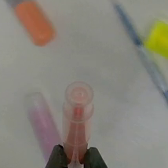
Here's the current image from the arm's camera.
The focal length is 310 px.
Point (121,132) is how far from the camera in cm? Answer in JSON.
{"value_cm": 32.4}

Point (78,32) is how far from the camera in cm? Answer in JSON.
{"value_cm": 31.4}

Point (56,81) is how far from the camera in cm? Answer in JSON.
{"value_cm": 33.3}

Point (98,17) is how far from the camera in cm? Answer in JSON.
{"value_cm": 30.5}

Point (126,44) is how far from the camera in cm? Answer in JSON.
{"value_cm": 30.2}

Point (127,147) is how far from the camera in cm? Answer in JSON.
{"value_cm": 32.6}

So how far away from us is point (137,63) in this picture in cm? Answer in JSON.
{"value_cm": 30.3}

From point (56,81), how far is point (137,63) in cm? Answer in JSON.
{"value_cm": 8.8}

